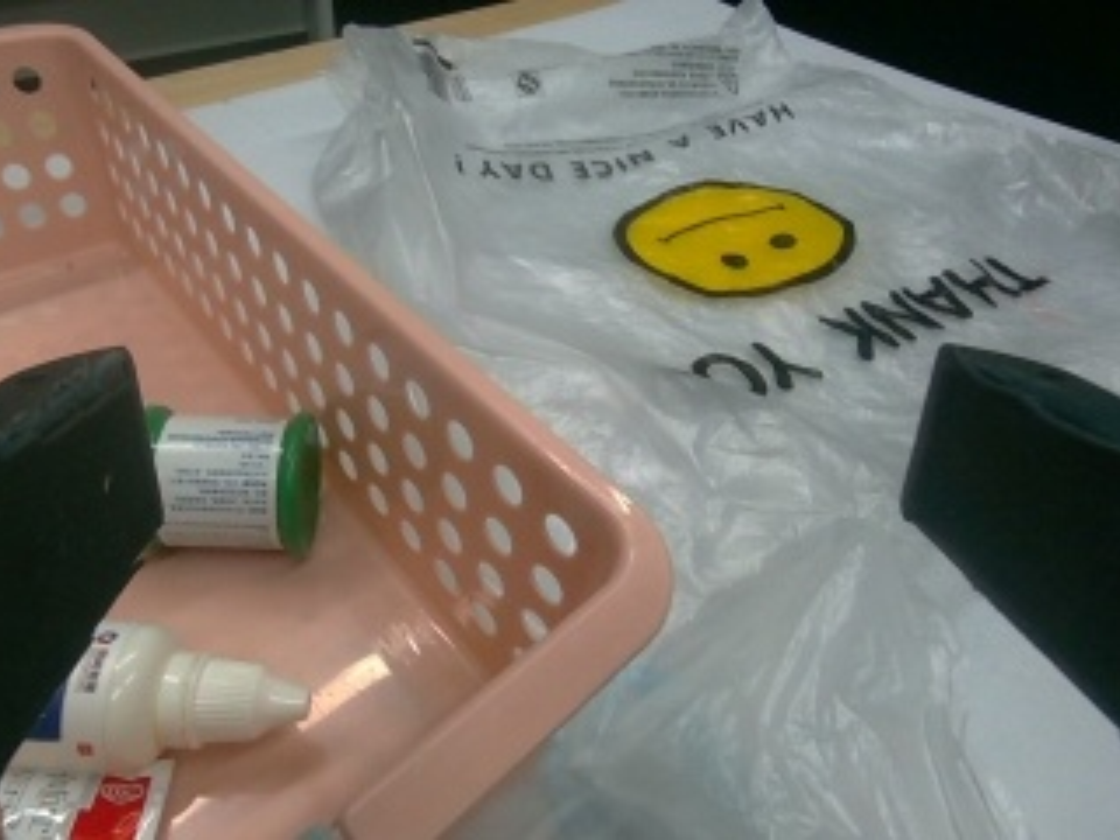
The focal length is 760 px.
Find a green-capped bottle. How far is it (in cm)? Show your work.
Position in the image: (232, 481)
Edge pixels: (230, 548), (236, 418)
Span in the image = √((236 − 230)² + (548 − 418)²) = 130 px
Real span ≈ 3.3 cm
Depth = focal length × real span ÷ span in the image = 760 × 3.3 ÷ 130 = 19.3 cm
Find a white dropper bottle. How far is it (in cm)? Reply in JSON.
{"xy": [180, 691], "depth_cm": 16.0}
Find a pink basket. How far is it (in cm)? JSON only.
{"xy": [523, 526], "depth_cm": 15.0}
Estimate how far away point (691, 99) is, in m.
0.441
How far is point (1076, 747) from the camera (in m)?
0.190
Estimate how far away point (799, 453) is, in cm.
25.6
